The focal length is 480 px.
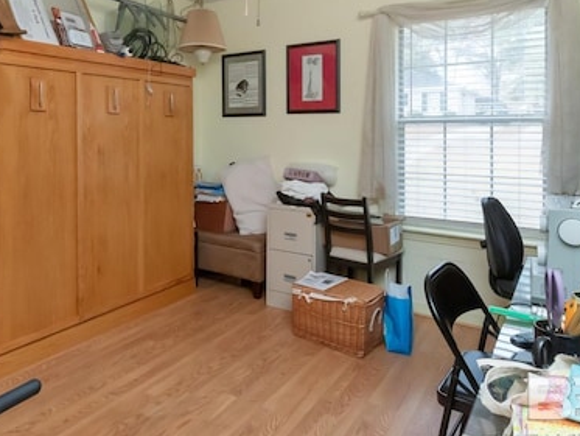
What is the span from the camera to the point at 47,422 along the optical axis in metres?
2.09

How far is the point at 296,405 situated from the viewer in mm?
2388

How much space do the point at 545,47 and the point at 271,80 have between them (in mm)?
1932

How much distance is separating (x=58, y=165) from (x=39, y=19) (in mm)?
919

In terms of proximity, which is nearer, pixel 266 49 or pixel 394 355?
pixel 394 355

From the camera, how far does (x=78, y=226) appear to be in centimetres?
273

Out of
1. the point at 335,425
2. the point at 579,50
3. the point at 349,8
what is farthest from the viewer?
the point at 349,8

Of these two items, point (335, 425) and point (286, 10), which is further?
point (286, 10)

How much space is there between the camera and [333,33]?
144 inches

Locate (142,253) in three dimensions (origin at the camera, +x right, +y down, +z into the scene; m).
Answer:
(-1.02, 0.24, 3.23)

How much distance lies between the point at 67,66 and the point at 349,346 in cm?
231

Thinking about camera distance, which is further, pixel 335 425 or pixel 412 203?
pixel 412 203

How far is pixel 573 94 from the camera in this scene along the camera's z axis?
2.94 metres

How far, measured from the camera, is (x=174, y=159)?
3.43m

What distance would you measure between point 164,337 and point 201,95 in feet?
7.58

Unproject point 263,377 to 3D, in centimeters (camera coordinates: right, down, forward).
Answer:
(-15, 83, 262)

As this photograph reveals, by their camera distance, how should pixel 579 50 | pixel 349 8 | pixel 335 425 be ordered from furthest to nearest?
pixel 349 8 > pixel 579 50 > pixel 335 425

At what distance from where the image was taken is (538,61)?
3.11 meters

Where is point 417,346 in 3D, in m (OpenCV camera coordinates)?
(0.75, 0.77, 3.13)

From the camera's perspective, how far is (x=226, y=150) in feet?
14.1

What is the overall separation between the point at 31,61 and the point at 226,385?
1.99 m

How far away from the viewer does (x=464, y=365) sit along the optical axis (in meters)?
1.57

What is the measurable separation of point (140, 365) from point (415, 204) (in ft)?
7.26
